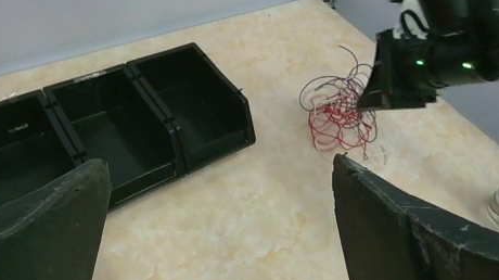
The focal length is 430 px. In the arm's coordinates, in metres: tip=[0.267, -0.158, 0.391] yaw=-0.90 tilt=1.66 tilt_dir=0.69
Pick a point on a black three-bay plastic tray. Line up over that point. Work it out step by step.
Black three-bay plastic tray: pixel (158, 115)
Where the gripper would land: below the picture
Gap right in the picture ≈ -0.040 m
Gap up in the picture ≈ 0.301 m
Picture right, in the arm's axes = (cos(yaw), sin(yaw)) = (cos(-0.90), sin(-0.90)) = (0.622, -0.783)
Picture up, in the arm's axes = (-sin(yaw), cos(yaw)) = (0.783, 0.622)
Move = gap right · picture right + gap up · picture up = -0.040 · (0.622, -0.783) + 0.301 · (0.783, 0.622) = (0.211, 0.219) m
Target = tip + move = (0.267, -0.158) + (0.211, 0.219) = (0.478, 0.061) m
Distance to move = √(0.211² + 0.219²) = 0.304 m
Lined up already (within 0.02 m)? 0.304 ≥ 0.02, so no
